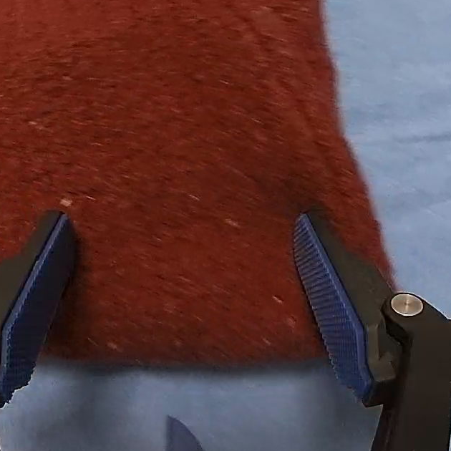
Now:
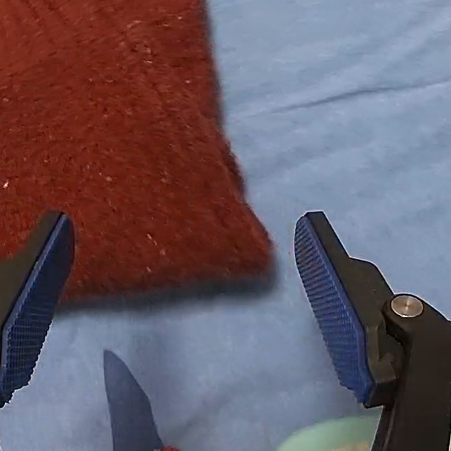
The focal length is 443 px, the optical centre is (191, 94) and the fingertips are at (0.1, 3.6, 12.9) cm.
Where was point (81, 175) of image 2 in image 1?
[182, 206]
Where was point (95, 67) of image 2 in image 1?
[205, 59]
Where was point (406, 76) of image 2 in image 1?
out of view
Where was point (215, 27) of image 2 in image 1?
[329, 25]
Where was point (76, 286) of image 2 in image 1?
[166, 349]
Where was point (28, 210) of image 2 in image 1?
[99, 242]
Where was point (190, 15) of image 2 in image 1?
[314, 7]
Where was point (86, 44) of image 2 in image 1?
[191, 24]
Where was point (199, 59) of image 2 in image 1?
[323, 66]
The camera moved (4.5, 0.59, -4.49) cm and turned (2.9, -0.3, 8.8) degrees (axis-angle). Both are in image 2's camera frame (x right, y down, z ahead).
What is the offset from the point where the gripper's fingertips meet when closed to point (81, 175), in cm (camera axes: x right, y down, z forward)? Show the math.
In image 1: (182, 206)
Lens distortion: small
Corrected for the turn = (182, 206) rotated by (-2.9, 0.3, -8.8) degrees = (203, 230)
Disparity in x = 203 − 81 = 122 px
Pixels from centre = 203 − 191 = 12 px
Depth = (focal length × move right − pixels from centre × move ahead) / disparity = (443 × 4.5 − 12 × (-4.49)) / 122 = (1993.5 − (-53.88)) / 122 = 2047.38 / 122 = 16.8 cm
Right of the camera ≈ -4.3 cm
Down from the camera ≈ 3.1 cm
Offset = (right, down, depth) − fingertips = (-4.3, 3.1, 16.8) − (0.1, 3.6, 12.9) = (-4.4, -0.5, 3.9) cm
Between the fingers? no
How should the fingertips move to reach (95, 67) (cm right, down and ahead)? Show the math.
In image 1: (205, 59)
Lens distortion: small
Corrected for the turn = (205, 59) rotated by (-2.9, 0.3, -8.8) degrees = (203, 79)
Disparity in x = 203 − 95 = 108 px
Pixels from centre = 203 − 191 = 12 px
Depth = (focal length × move right − pixels from centre × move ahead) / disparity = (443 × 4.5 − 12 × (-4.49)) / 108 = (1993.5 − (-53.88)) / 108 = 2047.38 / 108 = 19.0 cm
Right of the camera = (x − centre x) × depth / focal length = (95 − 191) × 19.0 / 443 = -4.1 cm
Down from the camera = (y − centre y) × depth / focal length = (67 − 94) × 19.0 / 443 = -1.2 cm
Offset = (right, down, depth) − fingertips = (-4.1, -1.2, 19.0) − (0.1, 3.6, 12.9) = (-4.2, -4.8, 6.1) cm
Between the fingers? no
